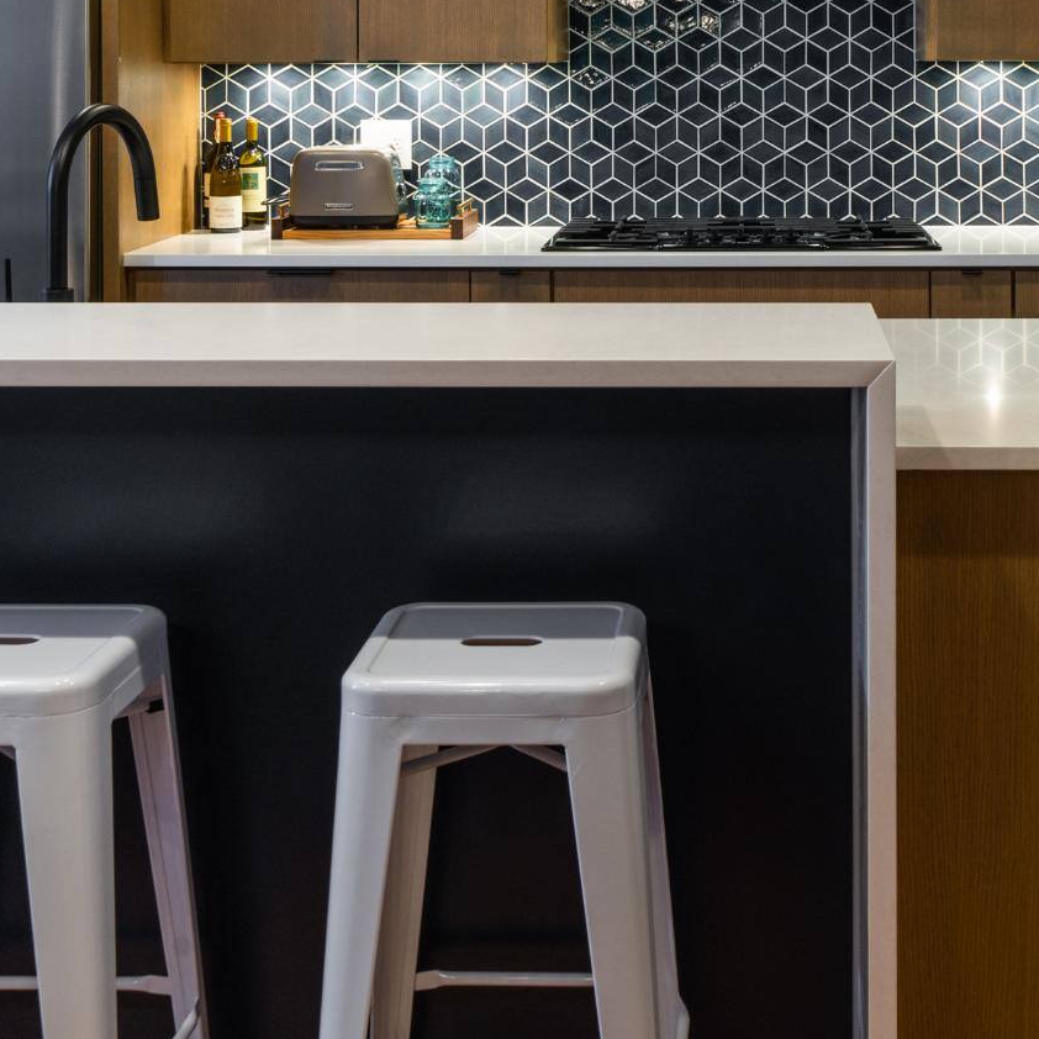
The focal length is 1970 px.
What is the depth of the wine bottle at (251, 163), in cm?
493.4
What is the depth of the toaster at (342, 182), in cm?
464.1
